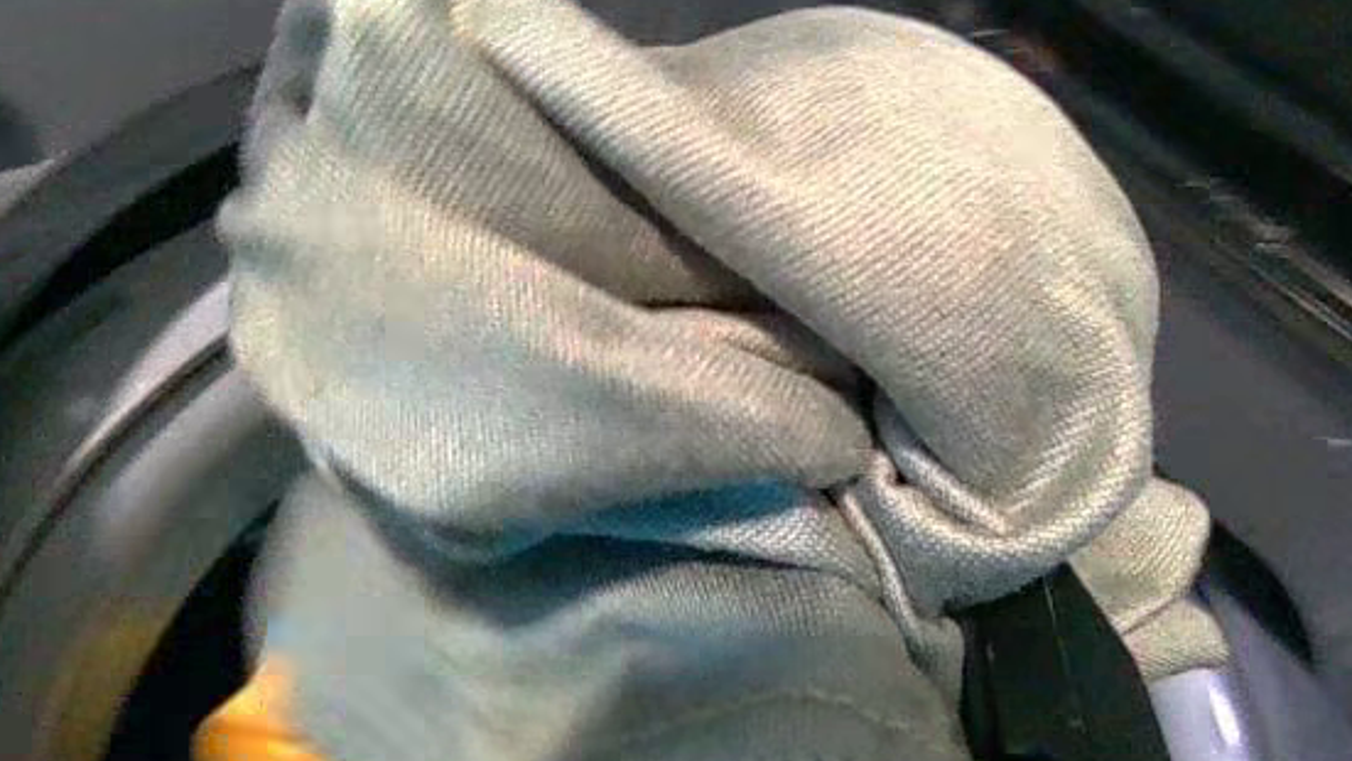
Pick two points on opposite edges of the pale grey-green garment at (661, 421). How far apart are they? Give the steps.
Actual size: about 6.9 cm
Edge pixels: (288, 421), (1149, 421)
Size in pixels = 1149 - 288 = 861 px
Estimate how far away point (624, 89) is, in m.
0.069
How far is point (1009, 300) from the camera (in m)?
0.072
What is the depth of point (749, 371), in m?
0.072
